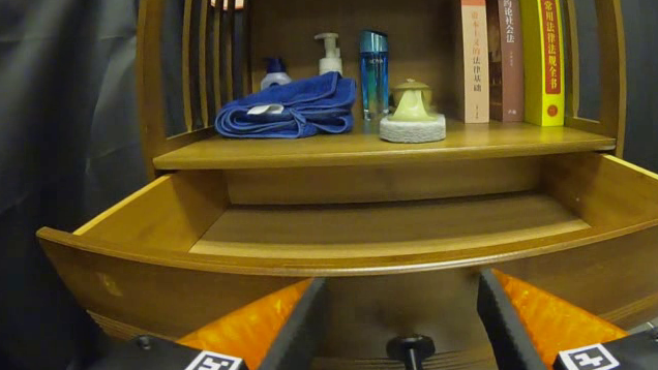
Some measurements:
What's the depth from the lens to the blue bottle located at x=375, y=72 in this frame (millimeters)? 571 mm
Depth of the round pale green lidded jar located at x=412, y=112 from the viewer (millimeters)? 353 mm
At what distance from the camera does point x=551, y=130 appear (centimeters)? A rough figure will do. 37 cm
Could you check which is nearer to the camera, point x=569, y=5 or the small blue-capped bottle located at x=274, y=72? point x=569, y=5
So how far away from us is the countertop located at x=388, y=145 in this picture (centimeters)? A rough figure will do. 35 cm
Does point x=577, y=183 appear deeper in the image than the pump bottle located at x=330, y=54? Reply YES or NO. NO
